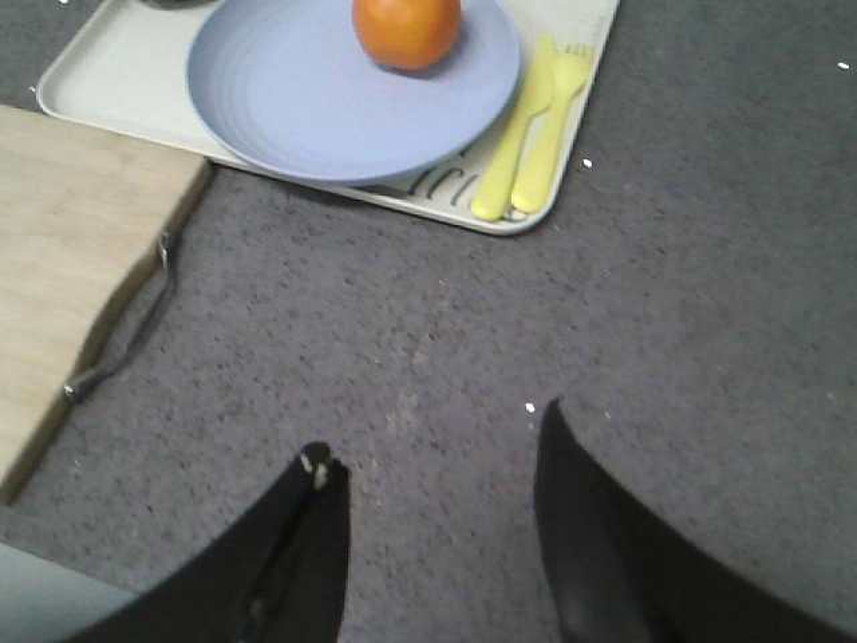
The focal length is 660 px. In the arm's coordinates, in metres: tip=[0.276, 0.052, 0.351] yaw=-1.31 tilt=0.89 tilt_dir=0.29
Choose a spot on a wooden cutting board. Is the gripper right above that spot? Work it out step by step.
Wooden cutting board: pixel (90, 197)
Going straight down, the gripper lands at: (464, 618)
Offset right in the image: about -0.226 m
Offset up in the image: about 0.244 m
Image right, in the arm's axes = (cos(yaw), sin(yaw)) = (cos(-1.31), sin(-1.31)) = (0.258, -0.966)
Image up, in the arm's axes = (-sin(yaw), cos(yaw)) = (0.966, 0.258)
Move = offset right * image right + offset up * image up = -0.226 * (0.258, -0.966) + 0.244 * (0.966, 0.258) = (0.177, 0.281) m
New position = tip + move = (0.276, 0.052) + (0.177, 0.281) = (0.453, 0.333) m
Length of the move = sqrt(0.177^2 + 0.281^2) = 0.332 m
Lined up (within 0.02 m)? 0.332 >= 0.02, so no
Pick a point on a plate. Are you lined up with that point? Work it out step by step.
Plate: pixel (287, 87)
Going straight down, the gripper lands at: (464, 618)
Offset right in the image: about -0.112 m
Offset up in the image: about 0.345 m
Image right, in the arm's axes = (cos(yaw), sin(yaw)) = (cos(-1.31), sin(-1.31)) = (0.258, -0.966)
Image up, in the arm's axes = (-sin(yaw), cos(yaw)) = (0.966, 0.258)
Move = offset right * image right + offset up * image up = -0.112 * (0.258, -0.966) + 0.345 * (0.966, 0.258) = (0.304, 0.197) m
New position = tip + move = (0.276, 0.052) + (0.304, 0.197) = (0.580, 0.249) m
Length of the move = sqrt(0.304^2 + 0.197^2) = 0.362 m
Lined up (within 0.02 m)? 0.362 >= 0.02, so no
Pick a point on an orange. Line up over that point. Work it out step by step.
Orange: pixel (406, 34)
Going straight down, the gripper lands at: (464, 618)
Offset right in the image: about -0.022 m
Offset up in the image: about 0.334 m
Image right, in the arm's axes = (cos(yaw), sin(yaw)) = (cos(-1.31), sin(-1.31)) = (0.258, -0.966)
Image up, in the arm's axes = (-sin(yaw), cos(yaw)) = (0.966, 0.258)
Move = offset right * image right + offset up * image up = -0.022 * (0.258, -0.966) + 0.334 * (0.966, 0.258) = (0.317, 0.107) m
New position = tip + move = (0.276, 0.052) + (0.317, 0.107) = (0.593, 0.159) m
Length of the move = sqrt(0.317^2 + 0.107^2) = 0.335 m
Already lined up (within 0.02 m)? 0.335 >= 0.02, so no
